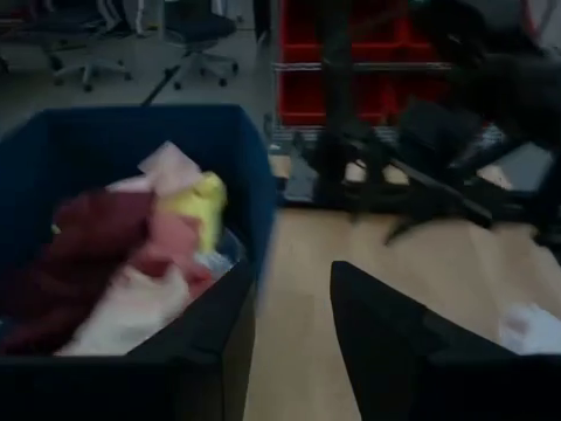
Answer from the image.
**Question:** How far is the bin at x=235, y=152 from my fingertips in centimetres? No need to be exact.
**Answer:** 41 cm

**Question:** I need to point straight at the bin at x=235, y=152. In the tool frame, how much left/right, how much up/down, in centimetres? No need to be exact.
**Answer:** left: 5 cm / down: 4 cm

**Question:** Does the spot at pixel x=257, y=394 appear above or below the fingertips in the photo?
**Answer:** below

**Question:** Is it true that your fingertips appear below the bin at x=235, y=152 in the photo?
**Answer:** yes

